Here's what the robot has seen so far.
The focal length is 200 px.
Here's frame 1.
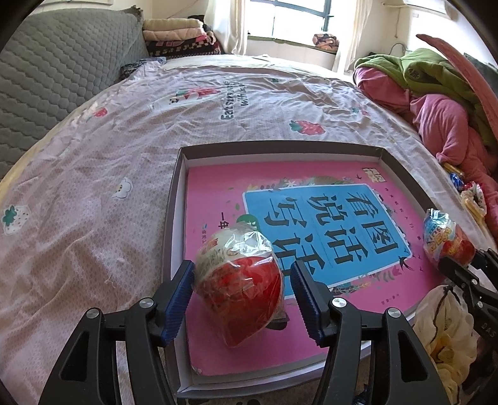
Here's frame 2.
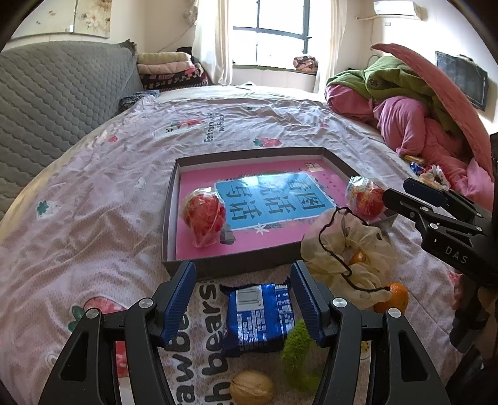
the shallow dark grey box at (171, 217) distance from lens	23.2 cm.
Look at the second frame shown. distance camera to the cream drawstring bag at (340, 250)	15.8 cm.
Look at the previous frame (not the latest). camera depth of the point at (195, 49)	123.3 cm.
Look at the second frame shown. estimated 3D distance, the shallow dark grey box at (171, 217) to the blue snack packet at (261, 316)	16.1 cm.
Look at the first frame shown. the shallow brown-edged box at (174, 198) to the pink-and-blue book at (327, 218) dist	14.4 cm.
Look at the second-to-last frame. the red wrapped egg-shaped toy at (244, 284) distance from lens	8.0 cm.
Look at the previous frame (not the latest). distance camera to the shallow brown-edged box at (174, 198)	16.1 cm.
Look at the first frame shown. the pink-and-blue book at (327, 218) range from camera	18.2 cm.
